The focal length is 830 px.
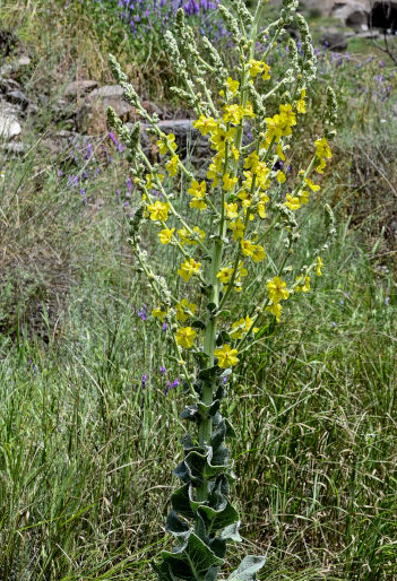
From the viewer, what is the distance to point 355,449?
3.12 m

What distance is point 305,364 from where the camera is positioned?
130 inches

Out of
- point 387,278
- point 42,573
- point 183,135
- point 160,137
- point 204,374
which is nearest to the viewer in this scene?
point 204,374

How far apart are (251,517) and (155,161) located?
3.57 m

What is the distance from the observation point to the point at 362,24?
14.2 metres

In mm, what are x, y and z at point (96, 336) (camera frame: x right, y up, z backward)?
(-450, -205, -3729)

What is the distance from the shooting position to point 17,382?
317 cm

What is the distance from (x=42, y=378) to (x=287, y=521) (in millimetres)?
1107

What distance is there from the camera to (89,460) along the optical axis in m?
2.90

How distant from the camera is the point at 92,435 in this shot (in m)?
3.00

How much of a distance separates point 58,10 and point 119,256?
413 centimetres

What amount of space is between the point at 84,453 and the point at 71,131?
3871mm

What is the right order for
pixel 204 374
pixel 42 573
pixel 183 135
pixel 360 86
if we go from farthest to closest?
pixel 360 86, pixel 183 135, pixel 42 573, pixel 204 374

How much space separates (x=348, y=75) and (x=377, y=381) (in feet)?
18.5

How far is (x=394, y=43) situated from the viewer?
33.5 feet

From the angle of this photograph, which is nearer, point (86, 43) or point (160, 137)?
point (160, 137)

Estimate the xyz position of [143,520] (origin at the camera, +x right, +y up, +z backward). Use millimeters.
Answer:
(-188, -787, -2837)

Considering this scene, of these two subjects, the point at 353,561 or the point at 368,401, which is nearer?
the point at 353,561

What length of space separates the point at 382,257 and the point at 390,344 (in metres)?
1.37

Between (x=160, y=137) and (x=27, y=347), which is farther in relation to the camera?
(x=27, y=347)

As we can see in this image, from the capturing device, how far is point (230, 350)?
1723 mm

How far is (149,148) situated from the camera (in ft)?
21.4

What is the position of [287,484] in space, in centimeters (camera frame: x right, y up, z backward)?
(33, -72, -303)
